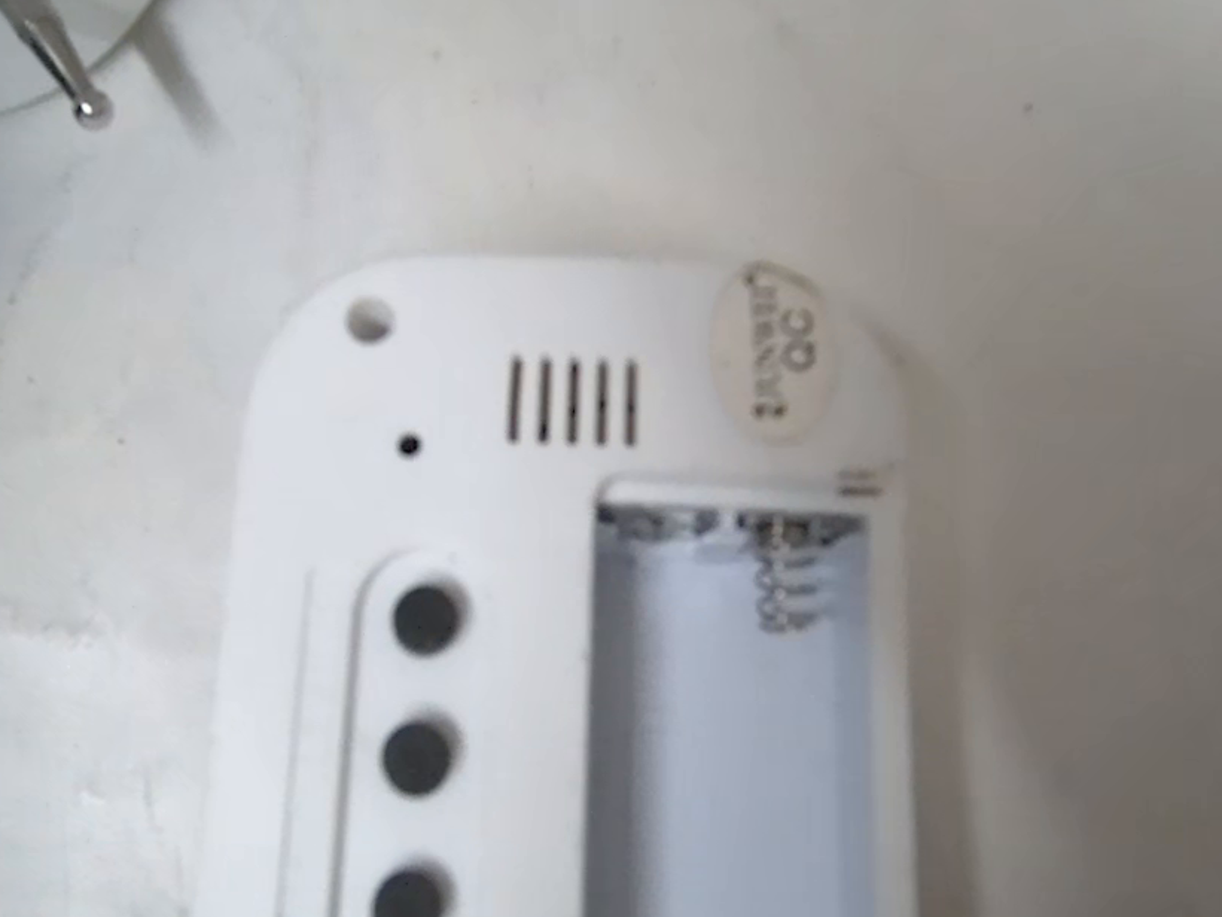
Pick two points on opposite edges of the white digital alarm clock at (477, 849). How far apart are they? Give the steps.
Physical span ~ 5.7 cm
Edge pixels: (204, 849), (913, 849)
Span in pixels = 913 - 204 = 709 px
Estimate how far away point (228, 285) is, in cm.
11.1
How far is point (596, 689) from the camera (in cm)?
8.8
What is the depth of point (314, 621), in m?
0.08
